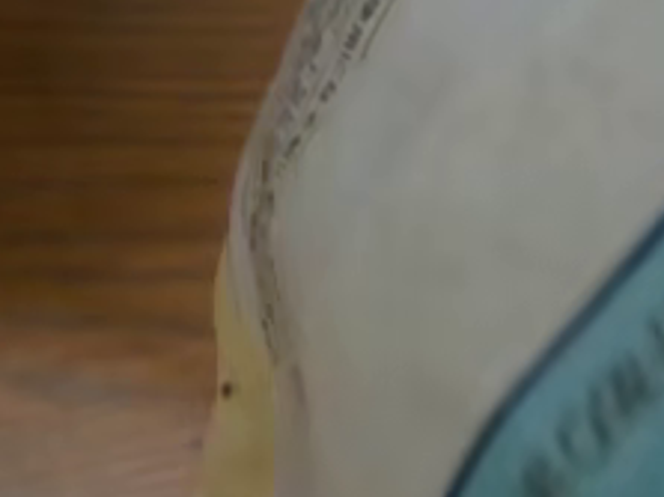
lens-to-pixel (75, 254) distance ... 29 centimetres.
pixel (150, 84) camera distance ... 30 centimetres.
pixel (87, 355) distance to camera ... 29 centimetres.
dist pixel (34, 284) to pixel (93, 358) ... 3 centimetres.
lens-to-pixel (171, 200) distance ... 30 centimetres.
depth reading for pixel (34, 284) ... 29 centimetres.
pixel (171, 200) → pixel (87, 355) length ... 5 centimetres.
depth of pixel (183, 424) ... 29 centimetres.
